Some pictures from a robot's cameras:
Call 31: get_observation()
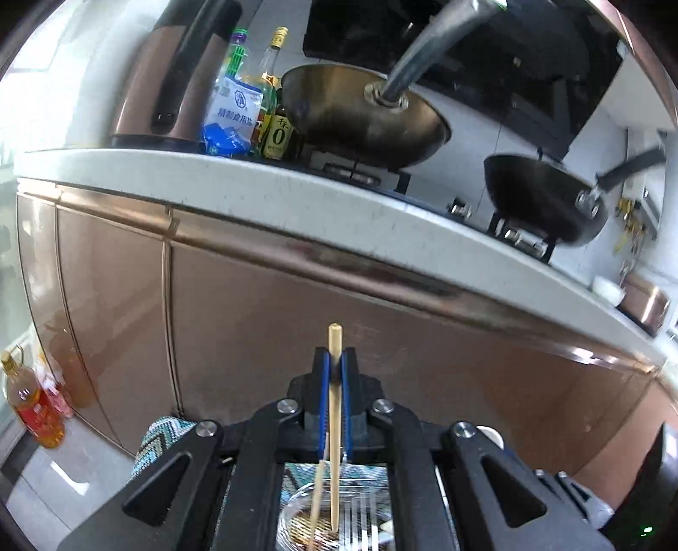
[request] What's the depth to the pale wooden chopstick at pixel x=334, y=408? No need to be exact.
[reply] Around 0.12 m.
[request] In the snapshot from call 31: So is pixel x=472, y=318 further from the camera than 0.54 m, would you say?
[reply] No.
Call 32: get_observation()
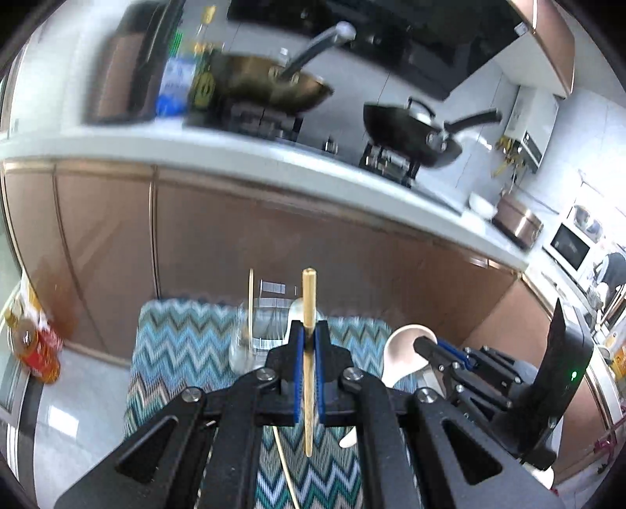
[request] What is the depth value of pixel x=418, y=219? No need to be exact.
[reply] Around 0.43 m.
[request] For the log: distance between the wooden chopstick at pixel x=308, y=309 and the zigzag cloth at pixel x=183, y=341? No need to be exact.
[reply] Around 0.39 m.
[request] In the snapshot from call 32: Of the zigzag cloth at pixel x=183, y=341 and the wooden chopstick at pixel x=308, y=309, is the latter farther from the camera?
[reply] No.
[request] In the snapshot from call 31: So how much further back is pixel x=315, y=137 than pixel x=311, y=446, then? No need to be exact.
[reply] Around 0.35 m.
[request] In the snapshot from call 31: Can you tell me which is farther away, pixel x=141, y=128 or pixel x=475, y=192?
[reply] Pixel x=475, y=192.
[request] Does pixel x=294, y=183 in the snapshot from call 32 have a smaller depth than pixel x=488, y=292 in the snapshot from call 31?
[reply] No.
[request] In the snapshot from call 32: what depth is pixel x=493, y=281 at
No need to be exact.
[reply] Around 0.66 m.
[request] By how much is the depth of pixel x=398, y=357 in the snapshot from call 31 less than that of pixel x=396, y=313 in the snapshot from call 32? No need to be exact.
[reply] 0.40 m.
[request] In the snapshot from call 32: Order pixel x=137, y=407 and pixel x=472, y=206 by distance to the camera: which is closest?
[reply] Pixel x=137, y=407.
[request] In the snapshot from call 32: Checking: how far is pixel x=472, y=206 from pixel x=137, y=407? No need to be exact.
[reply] Around 1.46 m.
